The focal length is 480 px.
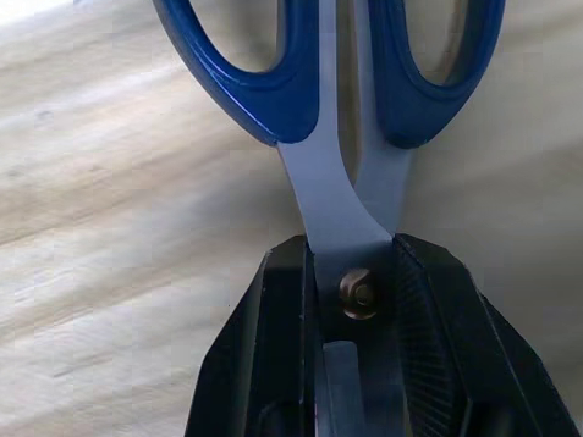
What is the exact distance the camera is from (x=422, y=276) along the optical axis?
7.5 cm

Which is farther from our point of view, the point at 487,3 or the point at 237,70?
the point at 487,3

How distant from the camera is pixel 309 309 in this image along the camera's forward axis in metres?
0.072

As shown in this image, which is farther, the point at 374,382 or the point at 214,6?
the point at 214,6

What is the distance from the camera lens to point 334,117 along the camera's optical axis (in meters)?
0.092

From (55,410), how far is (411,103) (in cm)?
10.4

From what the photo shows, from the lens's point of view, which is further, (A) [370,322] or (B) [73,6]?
(B) [73,6]

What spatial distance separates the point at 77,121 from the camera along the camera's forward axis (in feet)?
0.410

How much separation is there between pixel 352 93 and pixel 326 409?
63 mm

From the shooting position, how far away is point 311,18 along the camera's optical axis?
0.091 metres

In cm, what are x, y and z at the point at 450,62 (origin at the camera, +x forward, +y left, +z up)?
(11.8, -3.9, 3.9)

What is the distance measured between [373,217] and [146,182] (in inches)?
2.30

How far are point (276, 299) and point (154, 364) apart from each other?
54 millimetres

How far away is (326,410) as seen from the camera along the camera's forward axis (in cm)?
9.1

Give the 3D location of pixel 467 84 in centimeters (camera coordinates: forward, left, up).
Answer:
(10.0, -3.7, 2.8)

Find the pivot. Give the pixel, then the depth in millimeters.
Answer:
[358, 293], 90 millimeters

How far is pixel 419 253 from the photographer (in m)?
0.083

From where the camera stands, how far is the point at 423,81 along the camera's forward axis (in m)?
0.095
